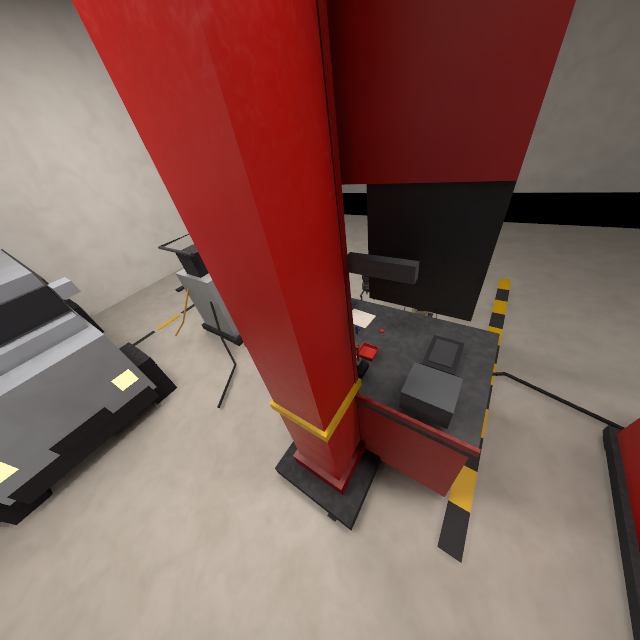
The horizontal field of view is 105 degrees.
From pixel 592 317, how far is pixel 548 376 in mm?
1202

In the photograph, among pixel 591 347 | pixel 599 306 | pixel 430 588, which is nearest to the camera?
pixel 430 588

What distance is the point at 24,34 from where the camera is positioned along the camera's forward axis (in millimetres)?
3282

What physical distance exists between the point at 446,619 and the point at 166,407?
2913 mm

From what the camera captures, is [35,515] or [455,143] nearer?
[455,143]

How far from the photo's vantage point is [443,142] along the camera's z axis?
64.8 cm

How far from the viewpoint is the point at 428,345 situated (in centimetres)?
174.6

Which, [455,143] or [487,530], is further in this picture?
[487,530]

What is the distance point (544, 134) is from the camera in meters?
5.39

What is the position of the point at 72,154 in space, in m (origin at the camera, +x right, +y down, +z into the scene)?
(-3.996, -2.672, 3.912)

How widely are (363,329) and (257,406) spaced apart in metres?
1.47

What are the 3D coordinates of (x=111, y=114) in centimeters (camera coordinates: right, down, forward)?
(-357.6, -352.4, 415.5)

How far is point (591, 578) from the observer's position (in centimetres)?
139.5

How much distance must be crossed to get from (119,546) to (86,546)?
0.28m

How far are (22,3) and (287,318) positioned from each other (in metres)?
6.18

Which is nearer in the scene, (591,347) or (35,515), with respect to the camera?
(35,515)

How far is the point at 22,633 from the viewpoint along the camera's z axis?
157.3cm

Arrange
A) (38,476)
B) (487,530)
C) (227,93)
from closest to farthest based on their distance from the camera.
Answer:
(227,93) → (487,530) → (38,476)

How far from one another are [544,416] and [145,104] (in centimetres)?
308.6

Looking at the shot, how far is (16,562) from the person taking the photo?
6.125ft

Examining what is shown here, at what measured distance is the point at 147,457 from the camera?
2346 mm

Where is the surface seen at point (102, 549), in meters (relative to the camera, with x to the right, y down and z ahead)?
(-1.658, 1.750, 1.847)

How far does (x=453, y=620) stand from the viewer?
135.7cm
